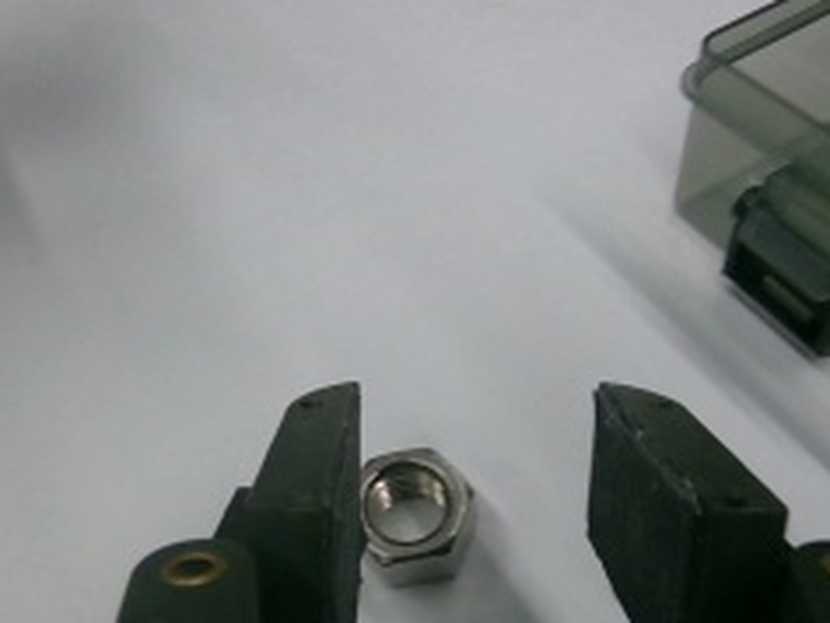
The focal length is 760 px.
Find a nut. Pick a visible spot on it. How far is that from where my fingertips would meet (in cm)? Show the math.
Where the fingertips would meet: at (472, 442), depth ≈ 11.2 cm
Nut: at (415, 491), depth ≈ 13.6 cm
Forward = object depth − fingertip depth = 13.6 − 11.2 = 2.4 cm
Right of the fingertips ≈ -0.8 cm
Down from the fingertips ≈ 1.0 cm
Straight-line distance = √(forward² + right² + down²) = √(2.4² + (-0.8)² + 1.0²) = 2.7 cm
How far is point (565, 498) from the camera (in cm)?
14.1
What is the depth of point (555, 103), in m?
0.201
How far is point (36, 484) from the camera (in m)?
0.156
